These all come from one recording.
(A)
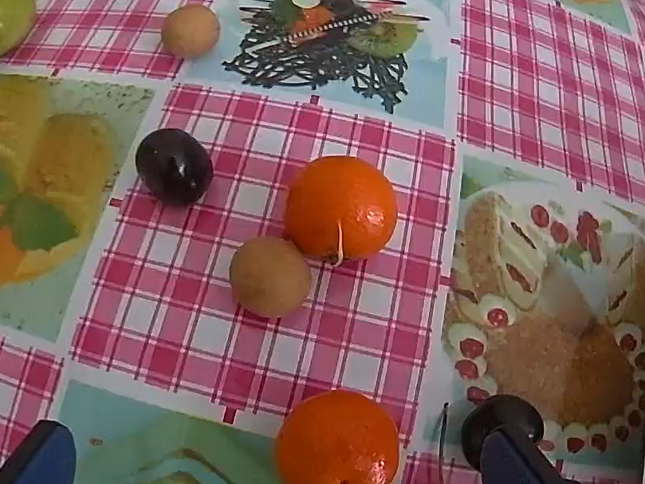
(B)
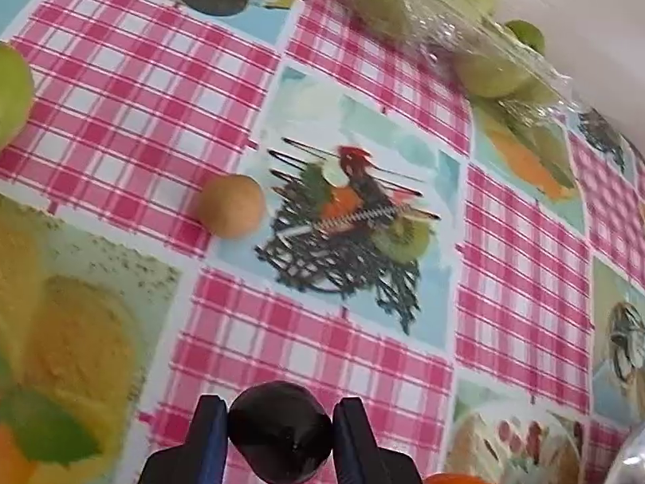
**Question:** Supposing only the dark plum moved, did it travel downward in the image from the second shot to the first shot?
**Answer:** No

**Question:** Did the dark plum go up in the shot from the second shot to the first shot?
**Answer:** Yes

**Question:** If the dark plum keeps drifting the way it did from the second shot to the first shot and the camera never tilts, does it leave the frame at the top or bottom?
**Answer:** Top

